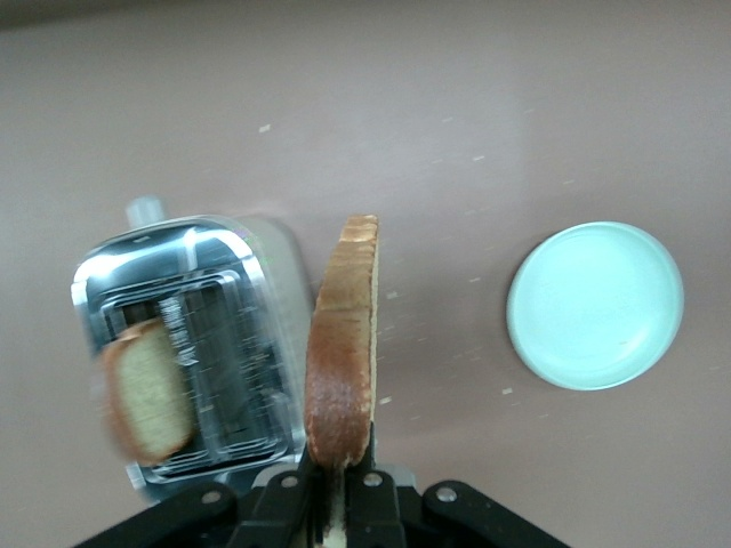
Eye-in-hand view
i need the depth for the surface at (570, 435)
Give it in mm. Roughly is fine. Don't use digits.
Five hundred fifty-five millimetres

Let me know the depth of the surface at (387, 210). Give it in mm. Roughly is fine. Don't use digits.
Five hundred twenty millimetres

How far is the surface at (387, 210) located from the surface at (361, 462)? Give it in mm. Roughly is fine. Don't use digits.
Four hundred fourteen millimetres

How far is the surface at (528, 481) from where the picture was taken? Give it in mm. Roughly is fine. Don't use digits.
Five hundred sixty-three millimetres

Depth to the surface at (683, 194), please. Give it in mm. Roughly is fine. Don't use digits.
Five hundred seventeen millimetres

